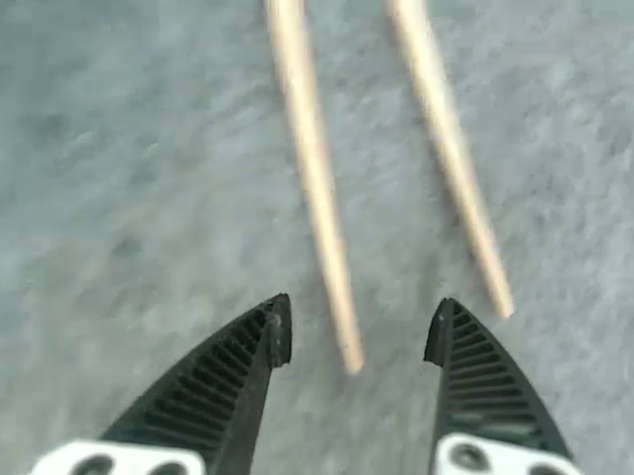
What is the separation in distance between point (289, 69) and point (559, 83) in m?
0.09

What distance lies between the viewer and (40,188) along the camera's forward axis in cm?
12.4

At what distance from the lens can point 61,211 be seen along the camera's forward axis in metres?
0.13

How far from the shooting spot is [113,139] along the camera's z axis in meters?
0.12

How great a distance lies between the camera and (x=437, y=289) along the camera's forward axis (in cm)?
16.1

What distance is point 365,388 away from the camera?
0.561 feet

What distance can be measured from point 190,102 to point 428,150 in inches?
2.87

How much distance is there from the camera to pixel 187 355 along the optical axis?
0.333 feet

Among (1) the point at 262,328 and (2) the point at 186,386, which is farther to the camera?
(1) the point at 262,328

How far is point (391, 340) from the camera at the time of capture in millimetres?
166

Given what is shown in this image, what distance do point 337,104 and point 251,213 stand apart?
42 millimetres

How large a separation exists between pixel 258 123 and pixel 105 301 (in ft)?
0.24

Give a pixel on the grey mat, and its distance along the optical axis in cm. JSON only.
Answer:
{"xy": [119, 148], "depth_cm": 12.4}

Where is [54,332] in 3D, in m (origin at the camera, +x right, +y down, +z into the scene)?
(-0.085, 0.030, 0.139)

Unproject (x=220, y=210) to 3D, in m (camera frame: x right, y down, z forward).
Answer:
(-0.032, -0.008, 0.136)

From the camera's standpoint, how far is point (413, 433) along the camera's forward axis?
0.605 ft

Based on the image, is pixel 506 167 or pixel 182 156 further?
pixel 506 167

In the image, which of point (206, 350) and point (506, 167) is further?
point (506, 167)
